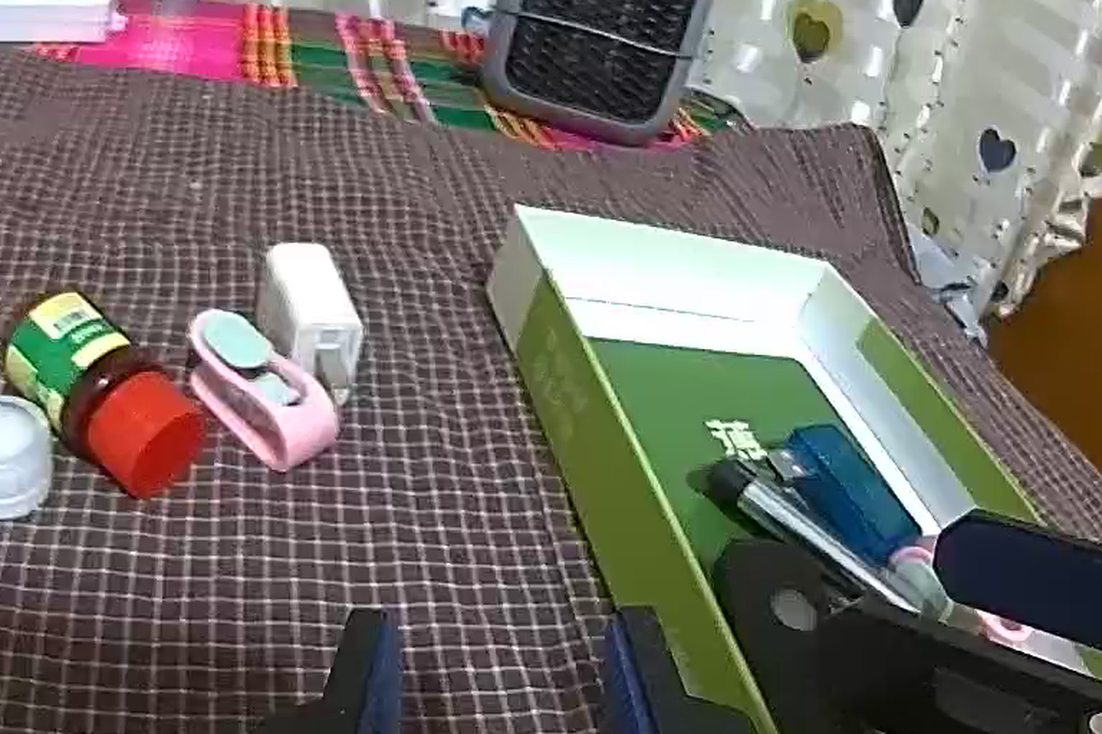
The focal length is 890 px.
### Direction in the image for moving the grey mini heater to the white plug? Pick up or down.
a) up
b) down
b

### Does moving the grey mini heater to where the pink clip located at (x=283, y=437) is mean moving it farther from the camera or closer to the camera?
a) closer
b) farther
a

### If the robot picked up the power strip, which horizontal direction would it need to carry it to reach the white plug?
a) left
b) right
b

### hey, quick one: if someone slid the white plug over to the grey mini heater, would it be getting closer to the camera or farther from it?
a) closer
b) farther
b

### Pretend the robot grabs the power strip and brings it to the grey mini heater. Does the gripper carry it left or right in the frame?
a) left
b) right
b

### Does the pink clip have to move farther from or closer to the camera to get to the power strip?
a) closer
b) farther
b

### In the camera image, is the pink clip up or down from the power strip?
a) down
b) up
a

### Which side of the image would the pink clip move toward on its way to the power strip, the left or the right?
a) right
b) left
b

